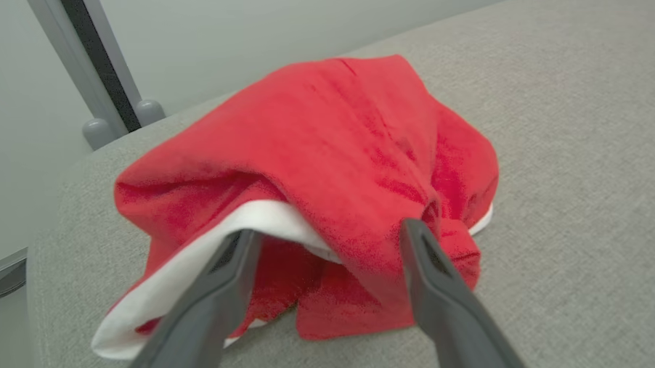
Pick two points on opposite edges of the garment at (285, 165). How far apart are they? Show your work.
True size ~ 11.5 cm
Edge pixels: (276, 71), (302, 337)
Apparent size = sqrt((302 - 276)**2 + (337 - 71)**2) = 267 px
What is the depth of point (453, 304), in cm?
7.4
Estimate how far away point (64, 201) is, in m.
0.27
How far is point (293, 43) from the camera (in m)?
0.65
